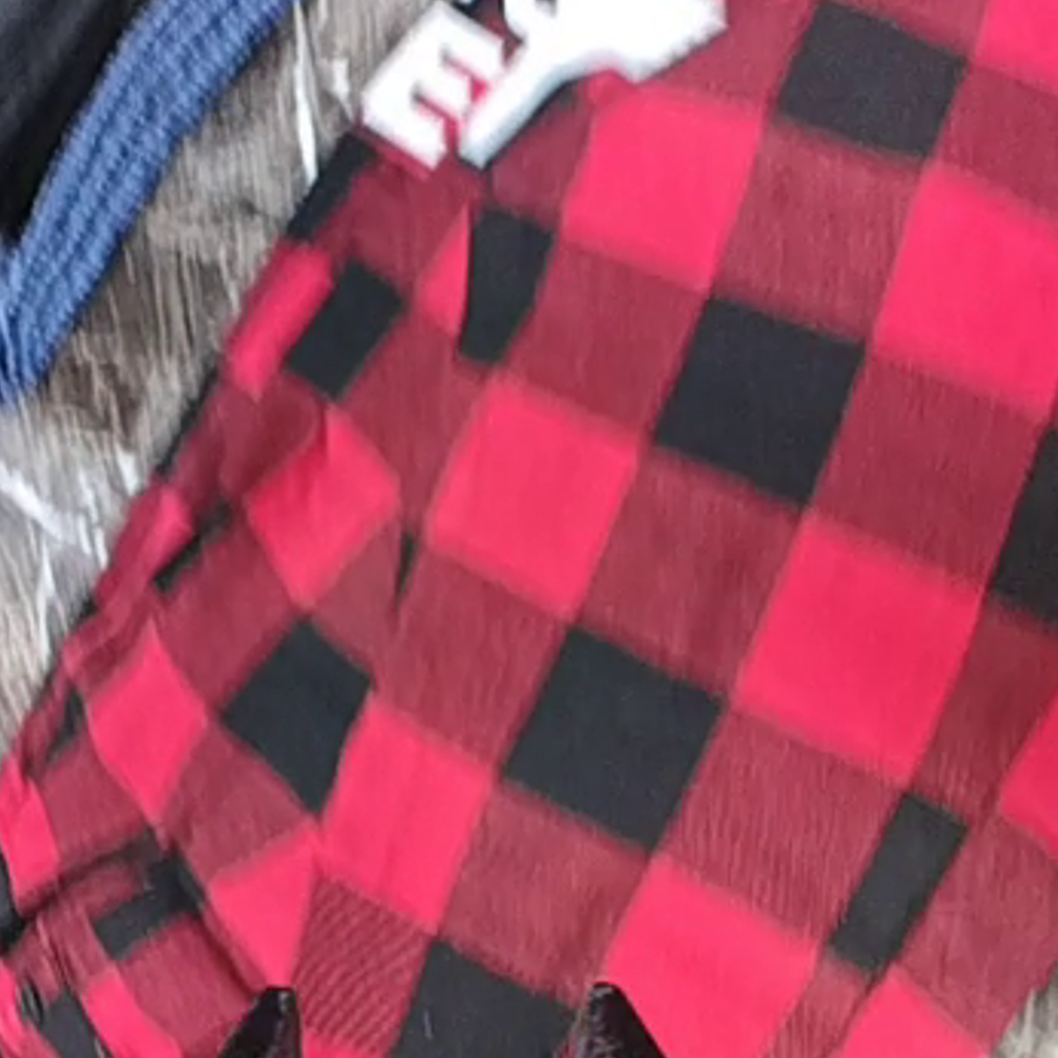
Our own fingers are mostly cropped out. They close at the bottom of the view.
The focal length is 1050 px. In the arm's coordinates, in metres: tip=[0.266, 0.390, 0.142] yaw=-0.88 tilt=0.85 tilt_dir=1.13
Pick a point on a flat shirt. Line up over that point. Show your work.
Flat shirt: at (799, 377)
Spot straight below the gripper: (698, 912)
Error right in the picture ≈ 0.030 m
Error up in the picture ≈ 0.104 m
Picture right, in the arm's axes = (cos(yaw), sin(yaw)) = (cos(-0.88), sin(-0.88)) = (0.637, -0.771)
Picture up, in the arm's axes = (-sin(yaw), cos(yaw)) = (0.771, 0.637)
Move = error right × picture right + error up × picture up = 0.030 × (0.637, -0.771) + 0.104 × (0.771, 0.637) = (0.099, 0.043) m
New position = tip + move = (0.266, 0.390) + (0.099, 0.043) = (0.365, 0.433) m
Distance to move = √(0.099² + 0.043²) = 0.108 m
Already lined up (within 0.02 m)? 0.108 ≥ 0.02, so no
